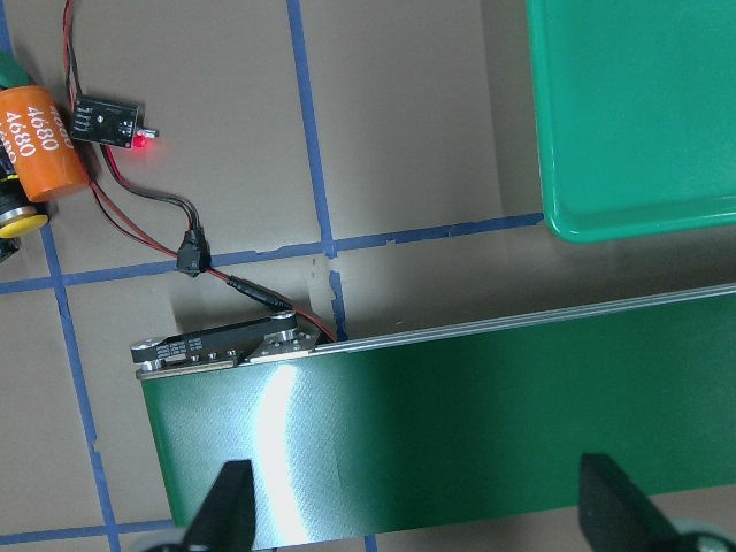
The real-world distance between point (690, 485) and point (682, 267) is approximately 17.7 centimetres.
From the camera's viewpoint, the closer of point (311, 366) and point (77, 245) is point (311, 366).
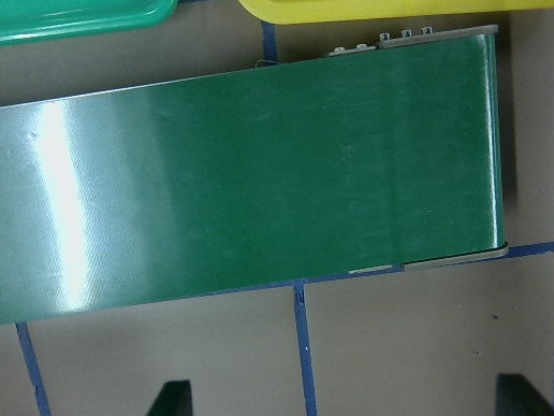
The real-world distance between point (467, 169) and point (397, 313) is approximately 16.1 centimetres.
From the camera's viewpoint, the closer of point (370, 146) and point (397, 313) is point (370, 146).
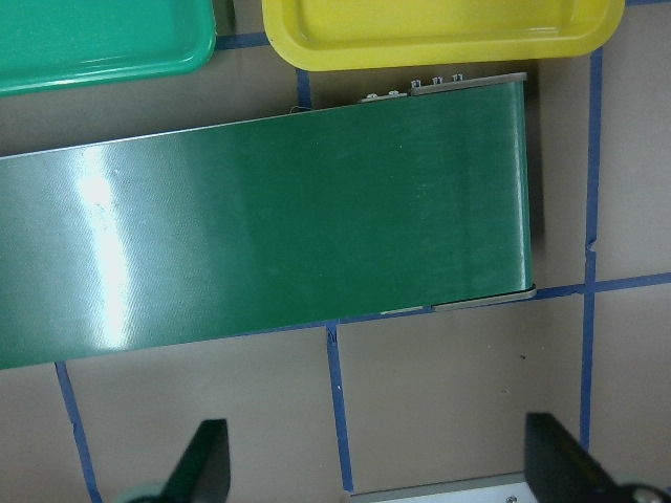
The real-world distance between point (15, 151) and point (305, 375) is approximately 30.4 centimetres.
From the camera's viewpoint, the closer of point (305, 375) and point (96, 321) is point (96, 321).
